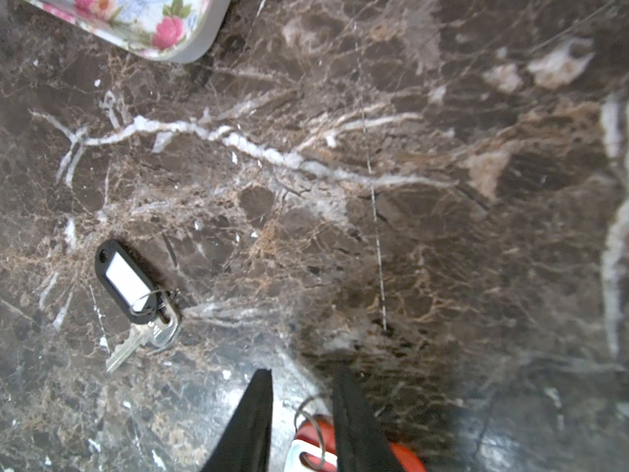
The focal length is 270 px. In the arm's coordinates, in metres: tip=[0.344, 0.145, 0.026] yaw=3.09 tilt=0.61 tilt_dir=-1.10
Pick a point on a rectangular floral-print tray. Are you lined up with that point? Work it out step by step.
Rectangular floral-print tray: pixel (159, 20)
Where the gripper would land, going straight down: (311, 366)
Offset right in the image: about -0.073 m
Offset up in the image: about 0.144 m
Image right, in the arm's axes = (cos(yaw), sin(yaw)) = (cos(3.09), sin(3.09)) = (-0.999, 0.052)
Image up, in the arm's axes = (-sin(yaw), cos(yaw)) = (-0.052, -0.999)
Move = offset right * image right + offset up * image up = -0.073 * (-0.999, 0.052) + 0.144 * (-0.052, -0.999) = (0.065, -0.148) m
Goal = tip + move = (0.344, 0.145) + (0.065, -0.148) = (0.409, -0.003) m
Length of the move = sqrt(0.065^2 + (-0.148)^2) = 0.162 m
Lined up (within 0.02 m)? 0.162 >= 0.02, so no
